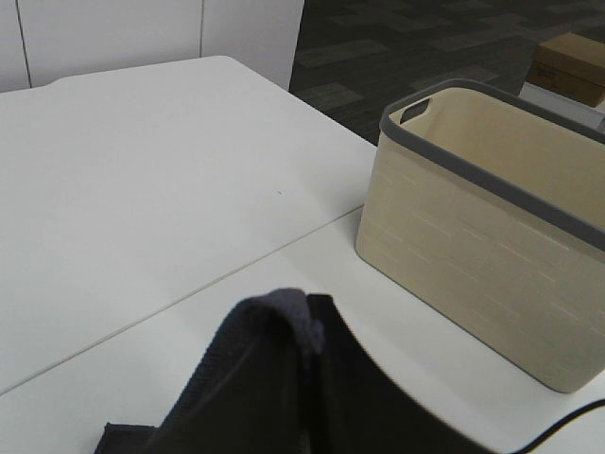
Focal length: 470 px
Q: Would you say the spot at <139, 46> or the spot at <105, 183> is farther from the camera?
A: The spot at <139, 46>.
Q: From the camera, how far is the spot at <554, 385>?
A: 0.524 metres.
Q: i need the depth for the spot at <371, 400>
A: 0.073 metres.
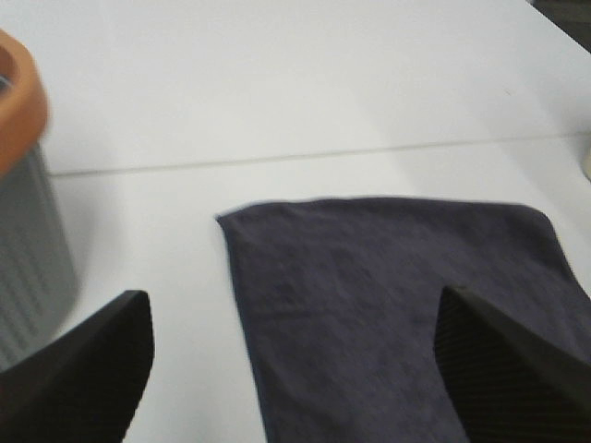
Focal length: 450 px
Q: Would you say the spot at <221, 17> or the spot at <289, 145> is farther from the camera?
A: The spot at <221, 17>.
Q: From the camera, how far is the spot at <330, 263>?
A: 0.431 metres.
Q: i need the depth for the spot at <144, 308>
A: 0.113 metres.
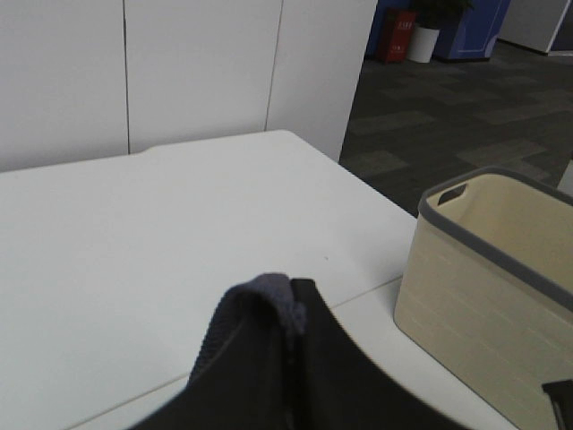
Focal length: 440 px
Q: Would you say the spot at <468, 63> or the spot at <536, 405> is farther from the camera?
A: The spot at <468, 63>.
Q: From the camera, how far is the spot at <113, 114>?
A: 0.978 metres.
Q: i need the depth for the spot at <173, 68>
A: 1.011 metres.
